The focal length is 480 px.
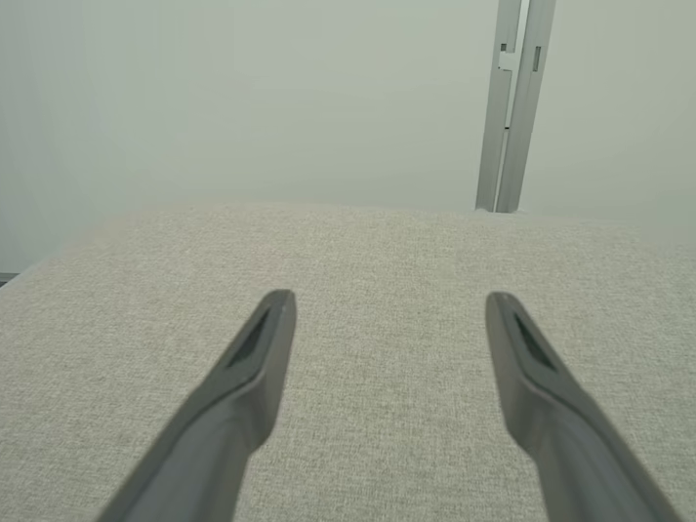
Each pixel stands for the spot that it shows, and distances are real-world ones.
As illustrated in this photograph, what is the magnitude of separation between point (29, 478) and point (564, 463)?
26.4 centimetres

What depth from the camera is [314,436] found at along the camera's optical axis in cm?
24.5

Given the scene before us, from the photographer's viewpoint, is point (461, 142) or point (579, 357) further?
point (461, 142)

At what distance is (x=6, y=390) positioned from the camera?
0.29 m

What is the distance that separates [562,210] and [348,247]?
56.0 cm

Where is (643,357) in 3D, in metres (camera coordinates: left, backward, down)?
(-0.183, -0.279, 0.060)

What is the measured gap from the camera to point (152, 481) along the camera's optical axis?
0.07 metres

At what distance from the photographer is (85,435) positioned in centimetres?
25.4

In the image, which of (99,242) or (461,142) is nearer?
(99,242)

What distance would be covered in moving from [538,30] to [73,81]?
75.6 centimetres

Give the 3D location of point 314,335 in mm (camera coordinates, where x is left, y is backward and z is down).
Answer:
(21, -311, 48)

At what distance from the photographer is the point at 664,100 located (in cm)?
71.2

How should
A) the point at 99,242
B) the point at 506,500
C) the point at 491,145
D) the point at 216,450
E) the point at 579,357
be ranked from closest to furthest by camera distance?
the point at 216,450 → the point at 506,500 → the point at 579,357 → the point at 99,242 → the point at 491,145

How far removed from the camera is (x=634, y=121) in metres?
0.73

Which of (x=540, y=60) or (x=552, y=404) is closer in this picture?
(x=552, y=404)

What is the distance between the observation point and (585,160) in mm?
776

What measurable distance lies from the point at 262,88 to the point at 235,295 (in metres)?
0.54

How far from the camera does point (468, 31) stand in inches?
28.07

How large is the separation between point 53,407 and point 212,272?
0.15m

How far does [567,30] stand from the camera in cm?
69.1

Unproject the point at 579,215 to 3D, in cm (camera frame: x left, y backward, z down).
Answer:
(-41.2, -82.2, -8.3)

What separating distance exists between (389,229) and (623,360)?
23.7cm

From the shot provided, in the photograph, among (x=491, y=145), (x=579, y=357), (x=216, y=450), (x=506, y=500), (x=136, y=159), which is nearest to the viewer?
(x=216, y=450)
